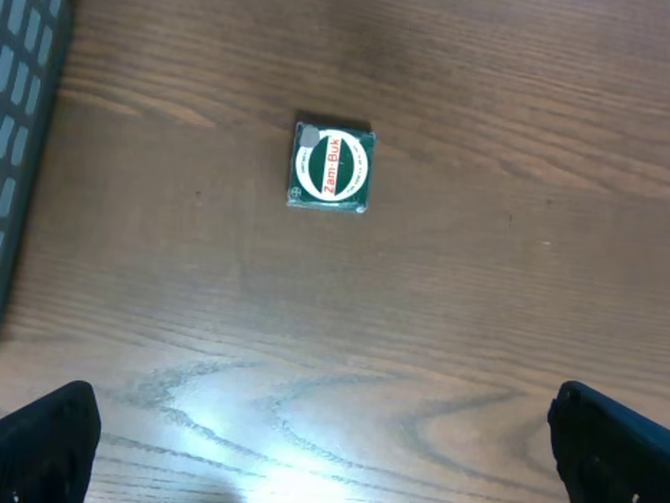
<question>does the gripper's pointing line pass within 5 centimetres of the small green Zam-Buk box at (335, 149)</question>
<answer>yes</answer>
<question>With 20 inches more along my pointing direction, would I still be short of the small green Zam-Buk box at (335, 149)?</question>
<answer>no</answer>
